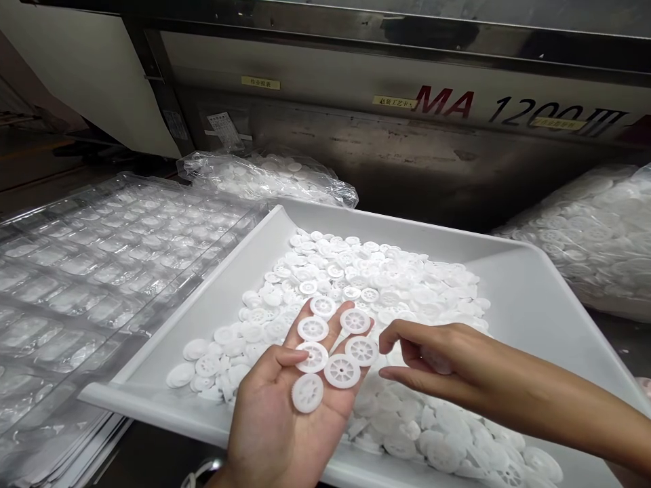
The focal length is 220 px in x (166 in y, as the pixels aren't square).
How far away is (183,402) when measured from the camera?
0.217 metres

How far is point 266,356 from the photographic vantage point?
15.6 cm

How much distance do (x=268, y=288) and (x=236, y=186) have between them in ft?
0.892

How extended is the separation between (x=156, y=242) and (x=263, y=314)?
0.739 ft

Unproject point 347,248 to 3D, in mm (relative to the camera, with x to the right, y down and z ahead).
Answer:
(42, 13, 427)

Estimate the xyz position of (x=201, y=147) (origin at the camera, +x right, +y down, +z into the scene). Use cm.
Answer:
(-30.5, -31.3, 51.5)

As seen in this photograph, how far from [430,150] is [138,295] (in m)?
0.590

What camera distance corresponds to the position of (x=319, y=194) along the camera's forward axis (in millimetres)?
419

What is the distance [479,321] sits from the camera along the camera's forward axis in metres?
0.349

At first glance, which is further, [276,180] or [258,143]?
[258,143]

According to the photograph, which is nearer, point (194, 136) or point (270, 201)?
point (270, 201)

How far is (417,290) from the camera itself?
0.346m

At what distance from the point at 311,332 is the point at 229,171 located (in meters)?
0.411

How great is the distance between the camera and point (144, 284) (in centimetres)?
27.7

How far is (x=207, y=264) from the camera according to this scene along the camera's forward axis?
1.034 ft

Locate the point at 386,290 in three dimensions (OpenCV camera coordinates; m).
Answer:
(0.092, 0.094, 0.339)

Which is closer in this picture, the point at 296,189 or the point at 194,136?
the point at 296,189

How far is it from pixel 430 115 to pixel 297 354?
0.523m

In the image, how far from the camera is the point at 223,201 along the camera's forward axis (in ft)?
1.450

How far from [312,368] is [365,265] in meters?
0.242

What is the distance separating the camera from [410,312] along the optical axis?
314mm
